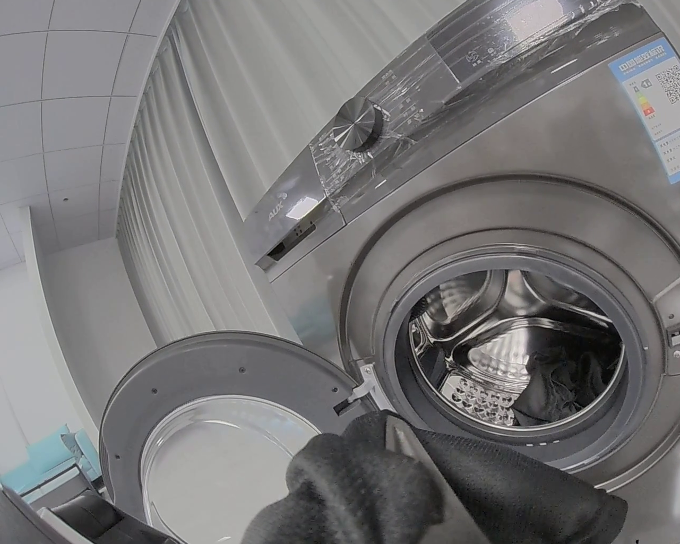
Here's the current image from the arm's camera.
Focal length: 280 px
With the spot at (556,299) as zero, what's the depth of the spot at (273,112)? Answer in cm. ~60.6 cm.
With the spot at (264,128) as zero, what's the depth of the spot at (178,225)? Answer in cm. ~74.0 cm.
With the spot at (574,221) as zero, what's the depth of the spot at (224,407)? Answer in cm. ~14.6 cm.
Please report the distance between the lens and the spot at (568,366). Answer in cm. ~35.9 cm.
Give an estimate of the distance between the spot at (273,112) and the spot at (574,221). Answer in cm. ~115.0 cm.
